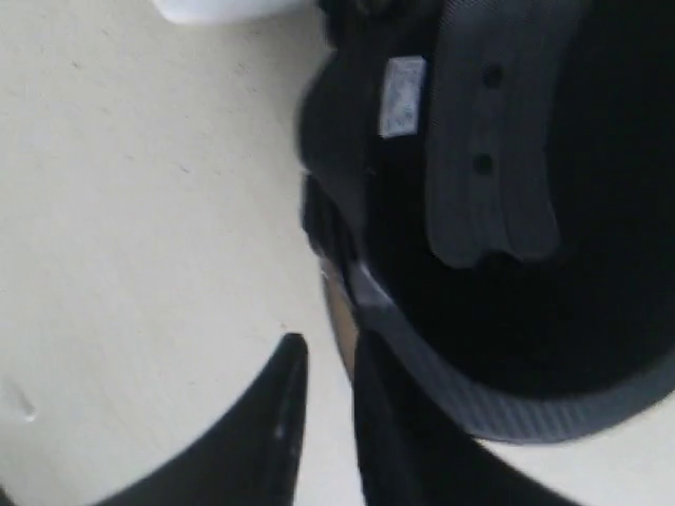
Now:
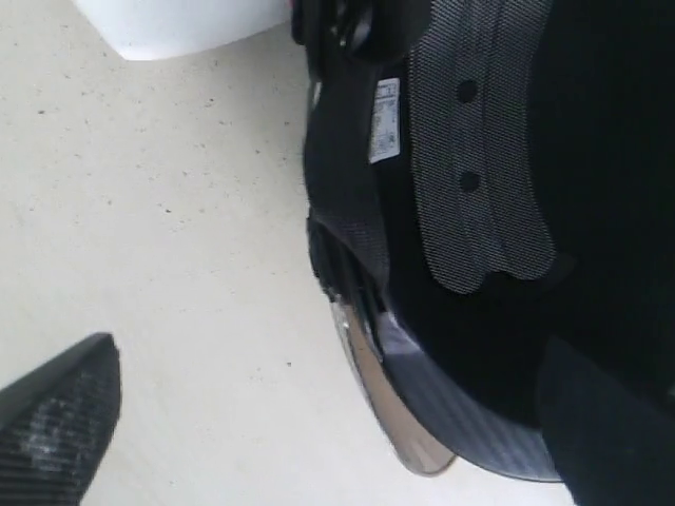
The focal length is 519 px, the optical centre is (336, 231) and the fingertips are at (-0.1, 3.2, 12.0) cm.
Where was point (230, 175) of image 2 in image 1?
[250, 141]
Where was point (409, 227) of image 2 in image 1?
[416, 201]
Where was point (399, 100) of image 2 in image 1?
[422, 80]
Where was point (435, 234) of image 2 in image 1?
[439, 209]
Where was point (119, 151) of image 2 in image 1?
[148, 107]
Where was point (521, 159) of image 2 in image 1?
[537, 150]
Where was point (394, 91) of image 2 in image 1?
[418, 69]
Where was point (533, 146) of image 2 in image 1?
[551, 138]
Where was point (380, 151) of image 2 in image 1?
[395, 126]
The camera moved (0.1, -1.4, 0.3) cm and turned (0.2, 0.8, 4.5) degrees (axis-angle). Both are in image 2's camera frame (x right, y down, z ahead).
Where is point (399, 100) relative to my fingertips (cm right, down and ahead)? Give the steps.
In image 1: (422, 80)
Lens distortion: small
Corrected for the turn = (422, 80) rotated by (-0.2, -0.8, -4.5) degrees = (403, 76)
Parallax in y = 76 - 100 = -24 px
Pixels from centre = 76 - 231 = -155 px
Depth = (focal length * move down - pixels from centre * move ahead) / parallax = (519 * (-1.4) - (-155) * 0.3) / (-24) = (-726.6 - (-46.5)) / (-24) = -680.1 / (-24) = 28.3 cm
Right of the camera = (x - centre x) * depth / focal length = (399 - 336) * 28.3 / 519 = 3.4 cm
Down from the camera = (y - centre y) * depth / focal length = (100 - 231) * 28.3 / 519 = -7.1 cm
Offset = (right, down, depth) - fingertips = (3.4, -7.1, 28.3) - (-0.1, 3.2, 12.0) = (3.5, -10.3, 16.3) cm
Is that point where the fingertips would close? no
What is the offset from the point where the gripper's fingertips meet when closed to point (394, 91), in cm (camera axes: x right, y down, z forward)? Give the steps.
In image 1: (418, 69)
Lens distortion: small
Corrected for the turn = (418, 69) rotated by (-0.2, -0.8, -4.5) degrees = (398, 66)
Parallax in y = 66 - 91 = -25 px
Pixels from centre = 66 - 231 = -165 px
Depth = (focal length * move down - pixels from centre * move ahead) / parallax = (519 * (-1.4) - (-165) * 0.3) / (-25) = (-726.6 - (-49.5)) / (-25) = -677.1 / (-25) = 27.1 cm
Right of the camera = (x - centre x) * depth / focal length = (394 - 336) * 27.1 / 519 = 3.0 cm
Down from the camera = (y - centre y) * depth / focal length = (91 - 231) * 27.1 / 519 = -7.3 cm
Offset = (right, down, depth) - fingertips = (3.0, -7.3, 27.1) - (-0.1, 3.2, 12.0) = (3.1, -10.5, 15.1) cm
Is that point where the fingertips would close? no
